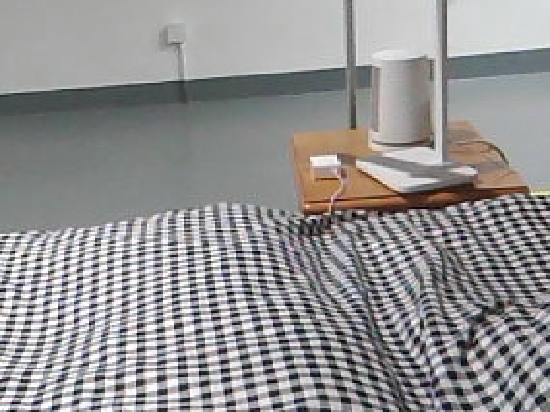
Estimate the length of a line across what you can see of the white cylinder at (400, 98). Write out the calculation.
Physical span ≈ 18.5 cm
Opposite edges: (400, 51), (400, 146)
Span in pixels = 146 - 51 = 95 px
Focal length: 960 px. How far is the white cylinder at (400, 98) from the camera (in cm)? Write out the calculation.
Distance from the camera = focal length * physical span / span in pixels = 960 * 18.5 / 95 = 186.9 cm
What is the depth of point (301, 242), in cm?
133.2
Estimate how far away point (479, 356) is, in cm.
96.1
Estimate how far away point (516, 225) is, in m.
1.386
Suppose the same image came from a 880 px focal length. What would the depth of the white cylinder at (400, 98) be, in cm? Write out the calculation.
Distance from the camera = focal length * physical span / span in pixels = 880 * 18.5 / 95 = 171.4 cm
